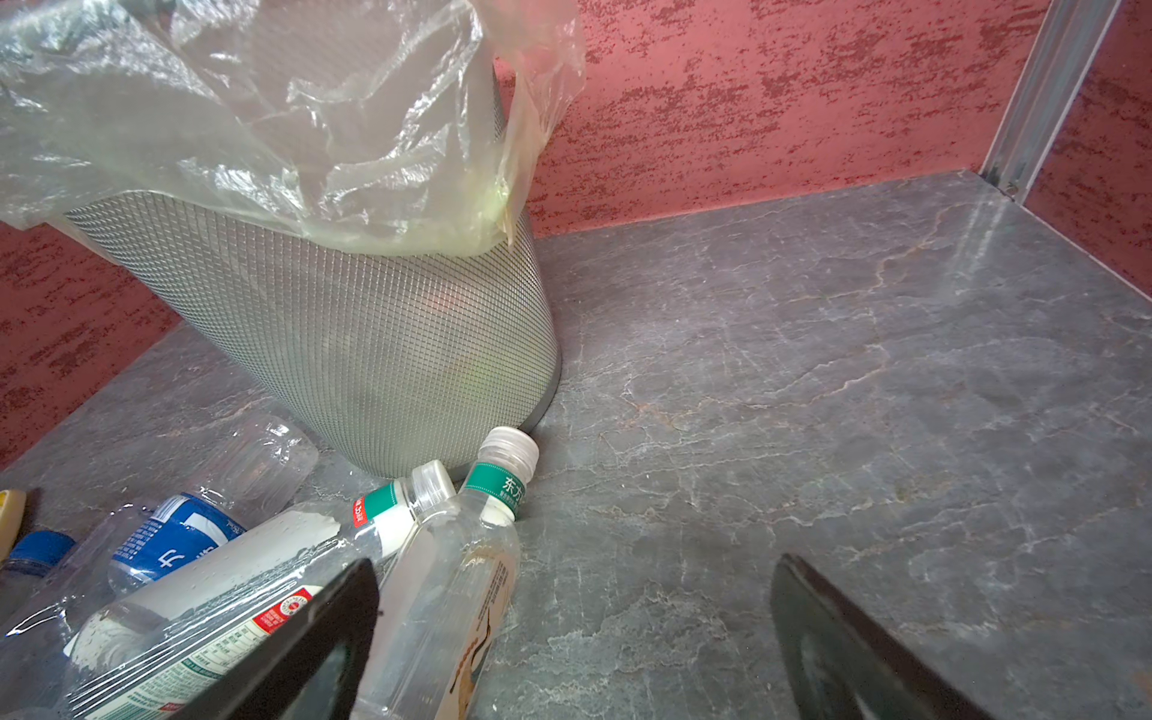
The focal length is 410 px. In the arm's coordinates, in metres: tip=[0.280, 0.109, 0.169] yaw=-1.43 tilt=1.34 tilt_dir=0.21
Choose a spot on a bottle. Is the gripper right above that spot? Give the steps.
Bottle: pixel (470, 566)
Going straight down, the gripper lands: below the image
Gap right in the image ≈ -0.104 m
Gap up in the image ≈ 0.074 m
Image right, in the arm's axes = (cos(yaw), sin(yaw)) = (cos(-1.43), sin(-1.43)) = (0.140, -0.990)
Image up, in the arm's axes = (-sin(yaw), cos(yaw)) = (0.990, 0.140)
Move = gap right × image right + gap up × image up = -0.104 × (0.140, -0.990) + 0.074 × (0.990, 0.140) = (0.059, 0.113) m
Goal = tip + move = (0.280, 0.109) + (0.059, 0.113) = (0.339, 0.222) m
Distance to move = √(0.059² + 0.113²) = 0.127 m
Lined up (within 0.02 m)? 0.127 ≥ 0.02, so no
